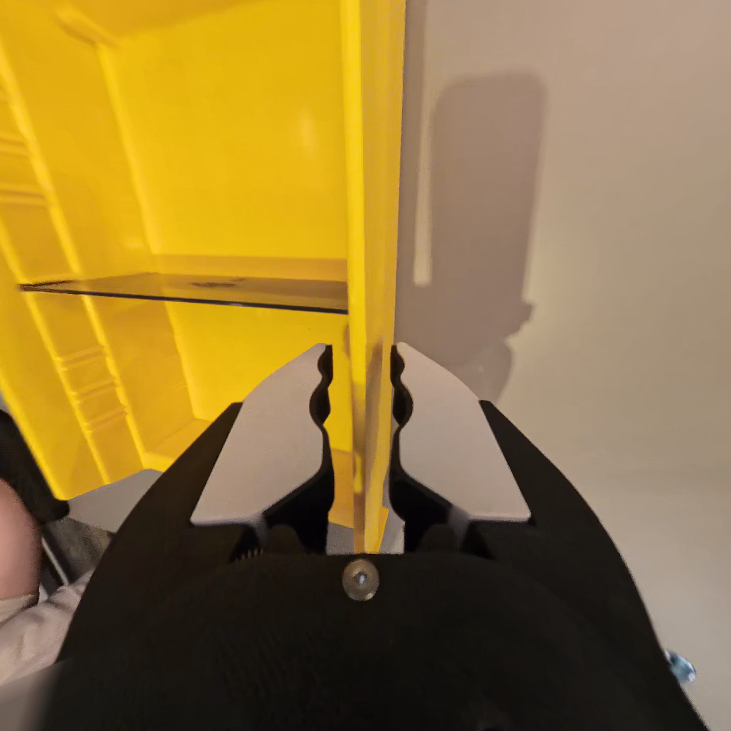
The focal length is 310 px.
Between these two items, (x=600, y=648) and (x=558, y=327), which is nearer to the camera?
(x=600, y=648)

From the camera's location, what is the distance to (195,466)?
0.244 ft

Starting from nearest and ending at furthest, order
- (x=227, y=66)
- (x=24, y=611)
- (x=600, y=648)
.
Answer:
1. (x=600, y=648)
2. (x=227, y=66)
3. (x=24, y=611)

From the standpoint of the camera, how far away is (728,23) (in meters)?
0.110

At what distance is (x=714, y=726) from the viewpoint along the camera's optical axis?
0.225 m

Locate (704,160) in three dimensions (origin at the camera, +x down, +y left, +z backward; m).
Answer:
(-0.084, -0.138, -0.124)

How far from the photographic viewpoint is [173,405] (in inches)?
9.98

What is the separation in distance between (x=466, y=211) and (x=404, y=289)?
5.1 centimetres

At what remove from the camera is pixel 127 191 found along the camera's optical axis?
20.2cm

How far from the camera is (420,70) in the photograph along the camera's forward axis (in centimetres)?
14.1

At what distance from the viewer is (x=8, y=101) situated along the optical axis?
154 mm

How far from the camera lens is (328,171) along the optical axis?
0.166 metres

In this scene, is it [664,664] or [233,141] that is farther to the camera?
[233,141]

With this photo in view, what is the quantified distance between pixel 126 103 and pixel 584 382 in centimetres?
31.5

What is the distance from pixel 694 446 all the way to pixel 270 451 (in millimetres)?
219

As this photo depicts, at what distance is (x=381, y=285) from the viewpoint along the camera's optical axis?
0.129 meters

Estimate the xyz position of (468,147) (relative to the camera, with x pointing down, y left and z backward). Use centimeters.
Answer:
(-10.5, -5.0, -14.7)

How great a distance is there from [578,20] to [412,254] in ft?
0.351

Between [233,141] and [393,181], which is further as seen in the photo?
[233,141]

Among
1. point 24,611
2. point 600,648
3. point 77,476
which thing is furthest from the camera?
point 24,611

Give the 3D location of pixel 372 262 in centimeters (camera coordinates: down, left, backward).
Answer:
(-3.8, -0.3, -11.0)

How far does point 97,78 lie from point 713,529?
44.2cm

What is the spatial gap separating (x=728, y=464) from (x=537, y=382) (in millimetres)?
103
